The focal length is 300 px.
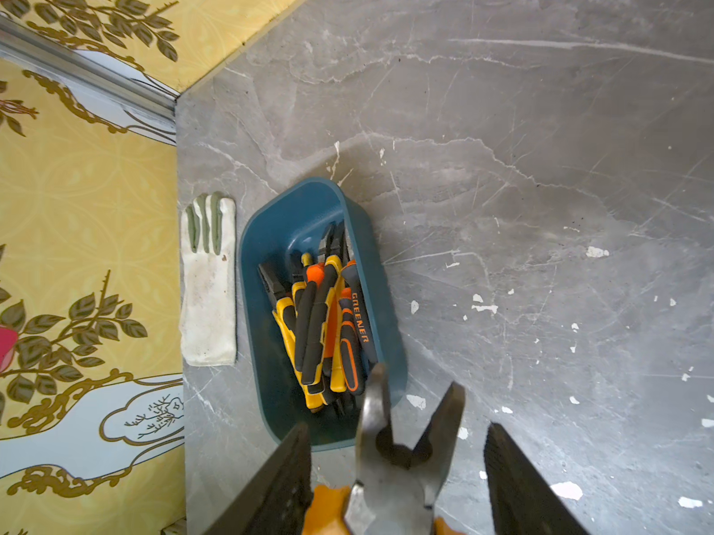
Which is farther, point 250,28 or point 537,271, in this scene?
point 250,28

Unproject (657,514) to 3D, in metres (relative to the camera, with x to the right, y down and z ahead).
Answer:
(0.215, 0.166, 0.191)

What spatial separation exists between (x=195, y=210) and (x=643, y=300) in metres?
0.60

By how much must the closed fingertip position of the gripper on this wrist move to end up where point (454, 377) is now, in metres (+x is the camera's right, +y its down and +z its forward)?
(0.083, 0.048, 0.187)

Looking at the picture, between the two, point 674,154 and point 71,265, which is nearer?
point 674,154

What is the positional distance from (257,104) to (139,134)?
11.96 inches

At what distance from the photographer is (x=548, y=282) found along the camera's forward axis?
24.1 centimetres

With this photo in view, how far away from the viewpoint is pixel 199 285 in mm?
515

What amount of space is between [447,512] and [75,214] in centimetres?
66.1

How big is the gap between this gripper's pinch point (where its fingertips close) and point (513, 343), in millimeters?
204

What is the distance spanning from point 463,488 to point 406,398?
89mm

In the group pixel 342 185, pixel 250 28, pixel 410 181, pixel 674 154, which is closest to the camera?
pixel 674 154

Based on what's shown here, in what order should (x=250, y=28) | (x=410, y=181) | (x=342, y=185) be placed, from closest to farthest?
(x=410, y=181) → (x=342, y=185) → (x=250, y=28)

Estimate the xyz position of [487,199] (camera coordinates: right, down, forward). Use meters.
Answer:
(0.125, -0.061, 0.275)

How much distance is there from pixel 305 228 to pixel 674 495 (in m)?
0.40

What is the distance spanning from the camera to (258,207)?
46.3cm

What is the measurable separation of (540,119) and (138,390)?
0.69 meters

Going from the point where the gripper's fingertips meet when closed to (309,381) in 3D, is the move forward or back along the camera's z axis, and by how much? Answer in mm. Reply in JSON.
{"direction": "forward", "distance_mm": 173}

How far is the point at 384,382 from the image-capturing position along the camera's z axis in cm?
11.2

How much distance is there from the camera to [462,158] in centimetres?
29.2

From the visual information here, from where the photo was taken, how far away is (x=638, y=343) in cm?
20.4

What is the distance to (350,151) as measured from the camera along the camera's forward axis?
0.37m

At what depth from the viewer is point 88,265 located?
53.6 cm

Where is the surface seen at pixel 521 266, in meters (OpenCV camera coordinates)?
(0.148, -0.001, 0.254)

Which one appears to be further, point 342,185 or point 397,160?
point 342,185

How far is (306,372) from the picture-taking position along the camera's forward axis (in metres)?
0.27

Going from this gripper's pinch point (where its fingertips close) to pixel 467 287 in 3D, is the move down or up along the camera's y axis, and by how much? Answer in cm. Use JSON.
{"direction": "up", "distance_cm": 3.3}
